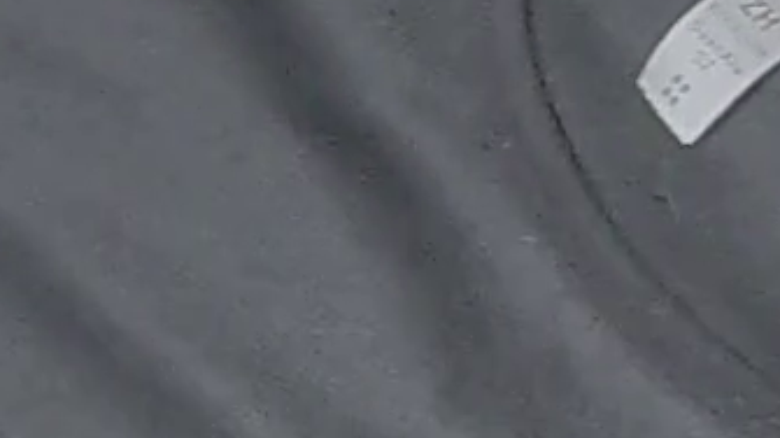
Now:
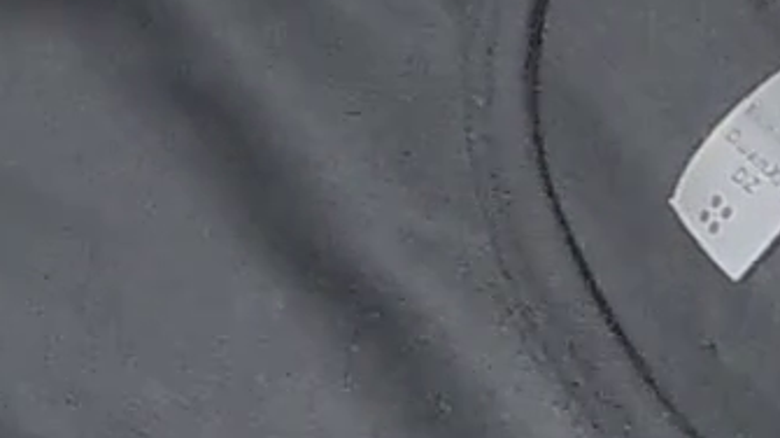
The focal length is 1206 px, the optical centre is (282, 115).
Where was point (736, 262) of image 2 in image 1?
[689, 129]
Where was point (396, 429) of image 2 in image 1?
[388, 260]
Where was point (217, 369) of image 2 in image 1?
[235, 210]
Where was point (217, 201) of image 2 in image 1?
[245, 70]
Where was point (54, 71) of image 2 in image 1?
out of view
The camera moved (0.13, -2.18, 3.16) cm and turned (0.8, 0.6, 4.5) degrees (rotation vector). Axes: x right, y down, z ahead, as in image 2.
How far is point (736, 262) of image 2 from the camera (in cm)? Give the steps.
Match in image 1: (689, 129)
Lens distortion: too large to triangulate
Depth by eye ≈ 17.3 cm
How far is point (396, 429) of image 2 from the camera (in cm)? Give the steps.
Match in image 1: (388, 260)
Lens distortion: small
Corrected for the turn = (388, 260) rotated by (-0.8, -0.6, -4.5) degrees = (387, 269)
Shift in y = 269 - 429 = -160 px
Pixels from centre = 269 - 115 = 154 px
Depth = (focal length × move down - pixels from centre × move ahead) / shift = (1206 × (-2.18) - 154 × 3.16) / (-160) = (-2629.08 - 486.64) / (-160) = -3115.72 / (-160) = 19.5 cm
